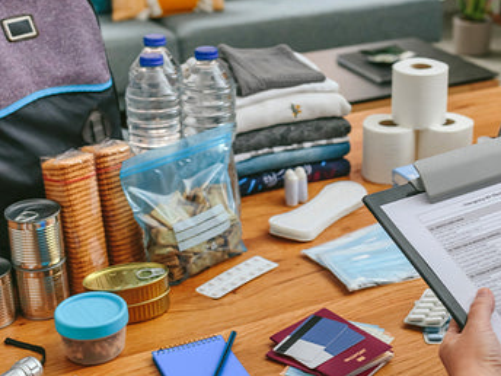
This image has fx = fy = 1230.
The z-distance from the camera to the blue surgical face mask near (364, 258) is 1.77 m.
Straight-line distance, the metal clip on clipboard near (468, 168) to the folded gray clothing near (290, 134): 0.50 m.
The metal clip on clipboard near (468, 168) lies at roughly 1.55 m from the camera.
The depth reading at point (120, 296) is 1.64 m.
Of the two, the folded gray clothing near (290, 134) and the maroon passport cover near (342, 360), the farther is the folded gray clothing.
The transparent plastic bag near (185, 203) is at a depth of 1.75 m.
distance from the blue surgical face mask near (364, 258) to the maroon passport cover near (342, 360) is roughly 0.26 m
